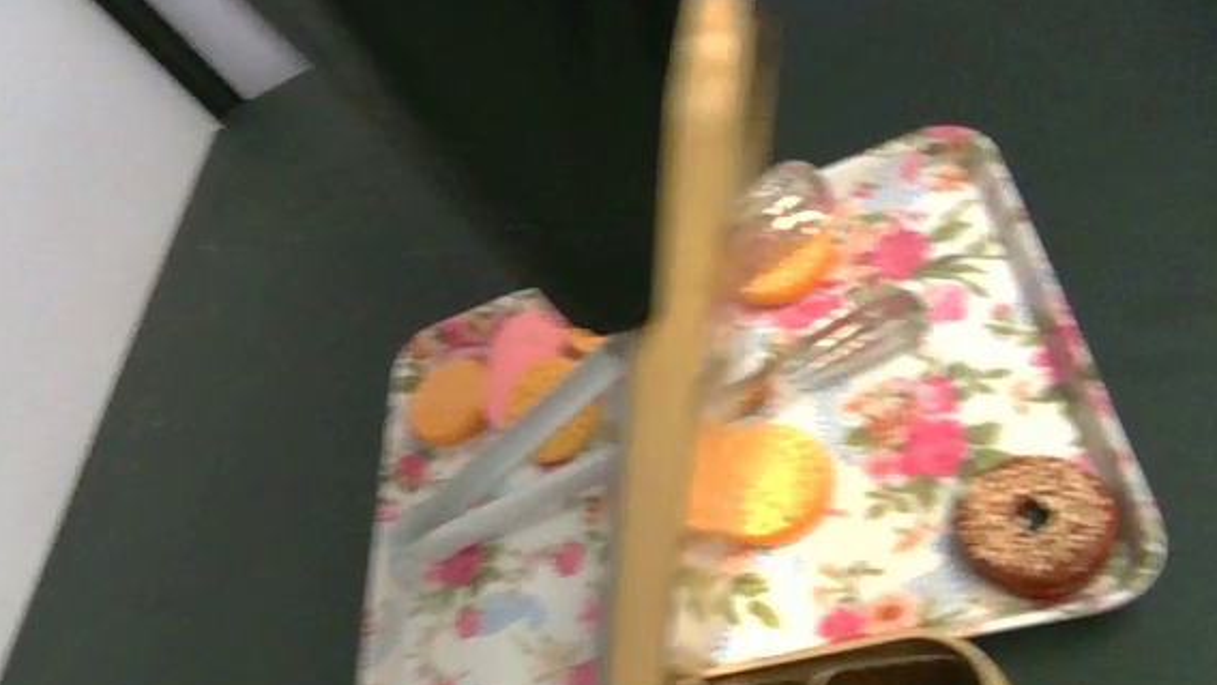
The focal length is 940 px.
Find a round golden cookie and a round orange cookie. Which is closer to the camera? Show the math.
Round golden cookie: pixel (445, 413), depth ≈ 46.4 cm
Round orange cookie: pixel (786, 280), depth ≈ 39.3 cm
Compare the depths: 39.3 < 46.4
Closer to the camera: round orange cookie
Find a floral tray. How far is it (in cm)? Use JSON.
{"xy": [484, 617], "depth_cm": 39.7}
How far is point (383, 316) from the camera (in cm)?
55.9
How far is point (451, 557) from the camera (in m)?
0.425
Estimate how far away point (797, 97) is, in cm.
46.4
